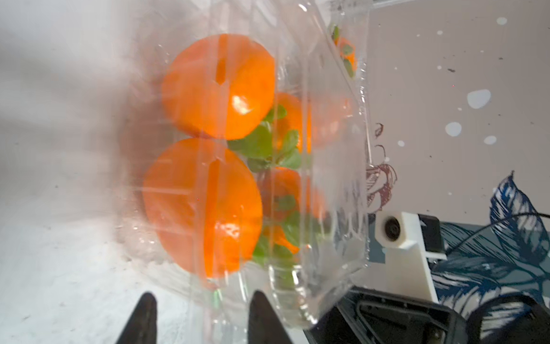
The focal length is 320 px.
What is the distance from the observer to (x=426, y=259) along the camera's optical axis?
31.2 cm

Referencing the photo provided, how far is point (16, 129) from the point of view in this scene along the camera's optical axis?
98 mm

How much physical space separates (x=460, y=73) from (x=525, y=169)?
0.174m

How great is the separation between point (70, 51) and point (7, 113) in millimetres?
37

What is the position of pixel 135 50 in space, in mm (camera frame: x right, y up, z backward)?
(-73, 60, -153)

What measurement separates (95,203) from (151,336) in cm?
7.6

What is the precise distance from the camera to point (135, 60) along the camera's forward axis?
0.152 metres

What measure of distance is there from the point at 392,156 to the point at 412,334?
0.468 m

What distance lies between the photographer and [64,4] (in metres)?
0.112

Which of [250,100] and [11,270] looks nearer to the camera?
[11,270]

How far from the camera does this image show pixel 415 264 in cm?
31.1

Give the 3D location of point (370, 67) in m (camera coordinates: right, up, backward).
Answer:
(0.190, 0.207, -0.706)

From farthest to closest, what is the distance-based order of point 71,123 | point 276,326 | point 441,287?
point 441,287 → point 71,123 → point 276,326

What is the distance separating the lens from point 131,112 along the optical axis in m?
0.152

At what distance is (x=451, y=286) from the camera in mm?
656

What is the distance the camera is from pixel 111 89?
0.456ft

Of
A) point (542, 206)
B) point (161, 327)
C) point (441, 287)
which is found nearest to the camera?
point (161, 327)

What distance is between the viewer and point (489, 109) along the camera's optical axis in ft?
2.079

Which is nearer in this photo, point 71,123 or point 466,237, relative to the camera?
point 71,123

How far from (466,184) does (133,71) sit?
62.9 cm

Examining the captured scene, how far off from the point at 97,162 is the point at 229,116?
6.4cm

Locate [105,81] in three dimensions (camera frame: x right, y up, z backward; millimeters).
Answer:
(-80, 40, -135)
